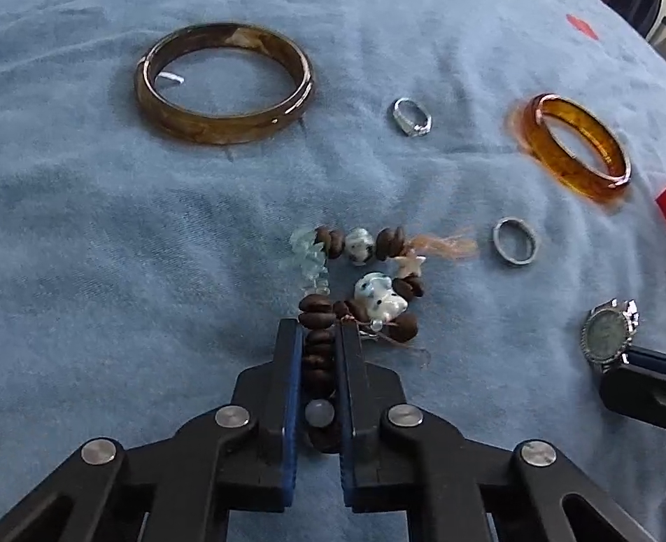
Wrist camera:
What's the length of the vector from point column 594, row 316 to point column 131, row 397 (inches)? about 6.5in
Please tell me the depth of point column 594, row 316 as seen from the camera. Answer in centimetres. about 15.0cm
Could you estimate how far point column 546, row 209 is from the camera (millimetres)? about 175mm
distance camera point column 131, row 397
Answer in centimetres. about 10.4cm
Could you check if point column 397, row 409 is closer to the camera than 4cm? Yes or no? no
